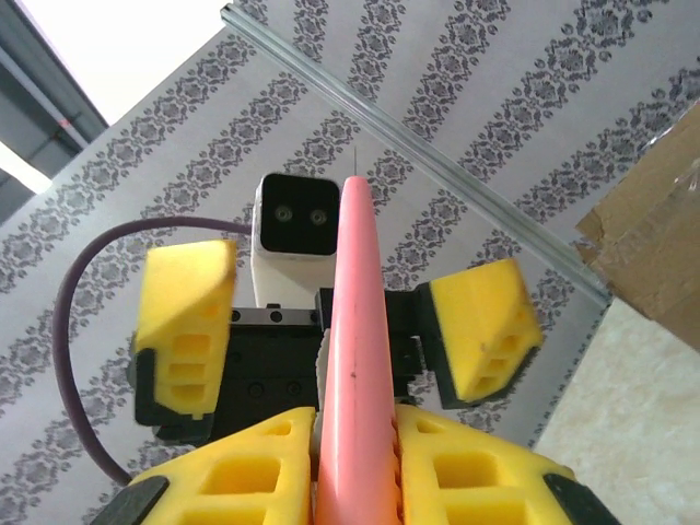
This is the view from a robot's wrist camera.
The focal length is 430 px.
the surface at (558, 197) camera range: 75.4 centimeters
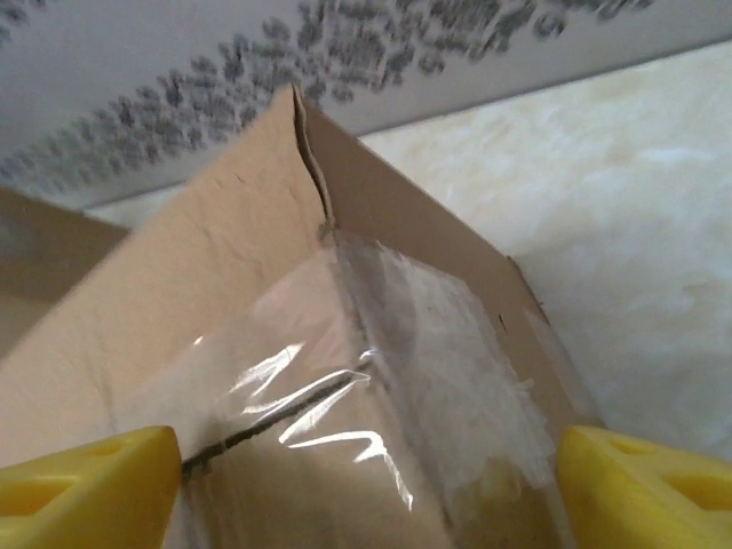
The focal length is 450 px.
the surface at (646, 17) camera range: 19.4 centimeters
